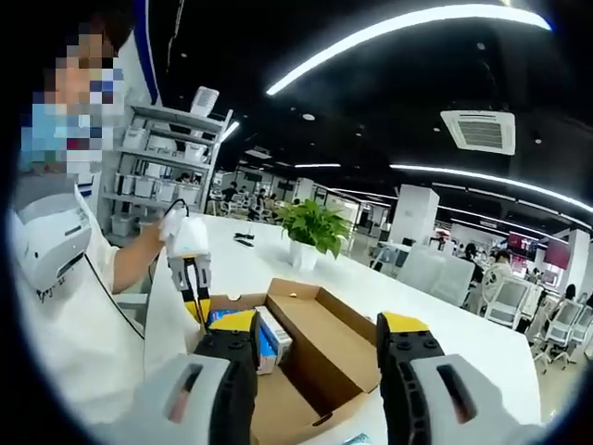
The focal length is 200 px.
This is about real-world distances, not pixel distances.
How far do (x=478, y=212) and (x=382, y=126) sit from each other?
3869 mm

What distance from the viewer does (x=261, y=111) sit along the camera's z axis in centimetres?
338.3

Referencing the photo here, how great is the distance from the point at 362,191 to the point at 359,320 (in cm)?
503.4

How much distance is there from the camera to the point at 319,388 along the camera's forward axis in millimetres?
234

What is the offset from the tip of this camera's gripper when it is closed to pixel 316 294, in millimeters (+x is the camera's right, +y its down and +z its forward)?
(0, 129, 378)

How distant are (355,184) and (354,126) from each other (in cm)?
218.6

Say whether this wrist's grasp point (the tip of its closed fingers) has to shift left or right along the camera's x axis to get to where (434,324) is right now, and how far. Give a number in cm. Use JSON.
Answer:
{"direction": "right", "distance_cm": 45.4}

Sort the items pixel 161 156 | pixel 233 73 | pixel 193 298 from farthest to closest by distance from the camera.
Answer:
1. pixel 233 73
2. pixel 161 156
3. pixel 193 298

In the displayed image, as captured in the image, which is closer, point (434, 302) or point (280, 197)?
point (434, 302)

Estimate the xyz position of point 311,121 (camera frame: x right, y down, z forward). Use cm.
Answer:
(-1.1, -202.8, 343.6)

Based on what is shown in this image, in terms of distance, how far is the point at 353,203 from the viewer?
522.8 cm

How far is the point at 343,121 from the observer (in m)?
3.12

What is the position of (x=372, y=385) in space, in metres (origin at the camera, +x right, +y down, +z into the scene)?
(0.083, 0.221, 0.195)

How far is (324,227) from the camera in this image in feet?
2.91

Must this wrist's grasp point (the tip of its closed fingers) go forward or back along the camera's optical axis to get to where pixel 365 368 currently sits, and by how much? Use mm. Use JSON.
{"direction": "forward", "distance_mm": 112}

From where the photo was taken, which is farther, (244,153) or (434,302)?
(244,153)

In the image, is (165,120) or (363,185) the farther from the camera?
(363,185)

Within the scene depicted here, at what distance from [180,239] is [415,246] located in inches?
50.03

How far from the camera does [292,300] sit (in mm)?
428

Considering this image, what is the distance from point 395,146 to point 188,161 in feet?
11.47

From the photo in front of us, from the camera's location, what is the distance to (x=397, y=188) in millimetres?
5160

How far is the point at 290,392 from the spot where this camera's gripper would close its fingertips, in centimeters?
25.1

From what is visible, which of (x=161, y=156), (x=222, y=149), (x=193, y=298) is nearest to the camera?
(x=193, y=298)

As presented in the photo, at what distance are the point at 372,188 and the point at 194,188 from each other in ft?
14.31

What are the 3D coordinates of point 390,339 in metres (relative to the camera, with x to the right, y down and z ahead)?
(0.036, 0.052, 0.073)

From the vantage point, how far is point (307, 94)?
2557 millimetres

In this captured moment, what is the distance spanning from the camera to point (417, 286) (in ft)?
3.38
